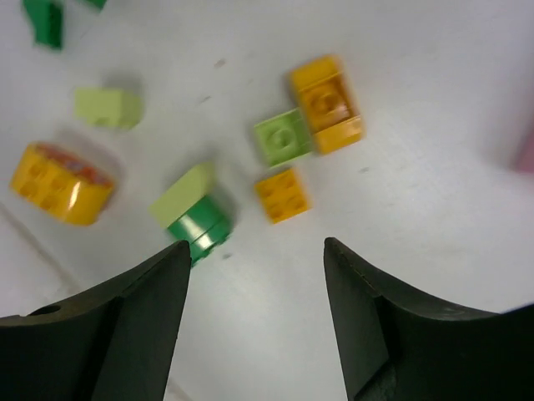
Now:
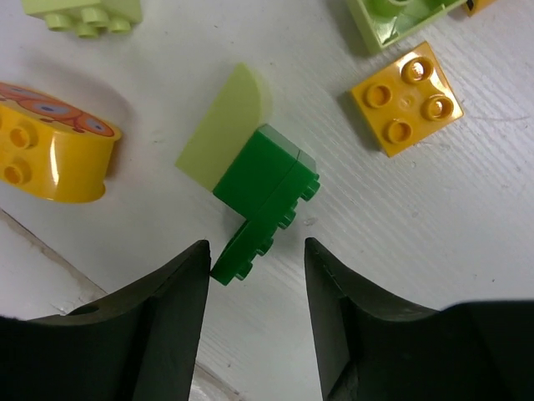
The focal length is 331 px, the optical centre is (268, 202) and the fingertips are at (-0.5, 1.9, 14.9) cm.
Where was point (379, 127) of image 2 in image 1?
[267, 207]
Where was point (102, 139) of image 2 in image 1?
[104, 188]
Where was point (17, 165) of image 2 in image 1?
[50, 199]
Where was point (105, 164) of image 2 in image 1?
[102, 202]
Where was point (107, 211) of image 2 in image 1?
[96, 232]
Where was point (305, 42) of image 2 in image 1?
[234, 153]
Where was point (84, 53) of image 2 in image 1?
[99, 133]
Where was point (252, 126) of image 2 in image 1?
[200, 195]
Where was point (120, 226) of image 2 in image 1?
[102, 243]
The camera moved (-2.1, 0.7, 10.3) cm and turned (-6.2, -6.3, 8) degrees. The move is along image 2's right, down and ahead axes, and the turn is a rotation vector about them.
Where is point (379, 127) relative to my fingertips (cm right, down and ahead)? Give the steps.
Match in image 1: (267, 207)
Lens distortion: small
Without the rotation = (267, 207) rotated by (6.2, 6.3, -8) degrees = (302, 169)
Disparity in x = 302 - 379 = -77 px
Pixels from centre = 302 - 268 = 34 px
Depth = (focal length * move right - pixels from centre * move ahead) / disparity = (331 * (-2.1) - 34 * 10.3) / (-77) = (-695.1 - 350.2) / (-77) = -1045.3 / (-77) = 13.6 cm
Right of the camera = (x - centre x) * depth / focal length = (379 - 268) * 13.6 / 331 = 4.6 cm
Down from the camera = (y - centre y) * depth / focal length = (127 - 202) * 13.6 / 331 = -3.1 cm
Offset = (right, down, depth) - fingertips = (4.6, -3.1, 13.6) - (-0.5, 1.9, 14.9) = (5.1, -5.0, -1.3) cm
If I closed now, would that point be between the fingertips? no
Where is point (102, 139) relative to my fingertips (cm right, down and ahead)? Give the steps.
Match in image 1: (104, 188)
Lens distortion: small
Without the rotation = (104, 188) rotated by (6.2, 6.3, -8) degrees = (143, 173)
Disparity in x = 143 - 102 = 41 px
Pixels from centre = 143 - 268 = -125 px
Depth = (focal length * move right - pixels from centre * move ahead) / disparity = (331 * (-2.1) - (-125) * 10.3) / 41 = (-695.1 - (-1287.5)) / 41 = 592.4 / 41 = 14.4 cm
Right of the camera = (x - centre x) * depth / focal length = (102 - 268) * 14.4 / 331 = -7.2 cm
Down from the camera = (y - centre y) * depth / focal length = (139 - 202) * 14.4 / 331 = -2.7 cm
Offset = (right, down, depth) - fingertips = (-7.2, -2.7, 14.4) - (-0.5, 1.9, 14.9) = (-6.7, -4.6, -0.5) cm
If I closed now, would that point be between the fingertips? no
